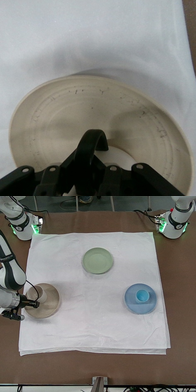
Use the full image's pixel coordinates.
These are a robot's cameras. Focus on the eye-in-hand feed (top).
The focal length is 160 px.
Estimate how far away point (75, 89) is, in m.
0.193
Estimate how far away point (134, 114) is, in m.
0.187
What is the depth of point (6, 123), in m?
0.251
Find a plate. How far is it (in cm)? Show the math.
Location: (85, 106)
Endpoints: (14, 115), (185, 142)
Size in the image = sqrt((185 - 14)^2 + (142 - 115)^2) = 173 px
Real size ≈ 21.1 cm
Distance from the camera = focal length * real size / size in the image = 160 * 21.1 / 173 = 19.5 cm
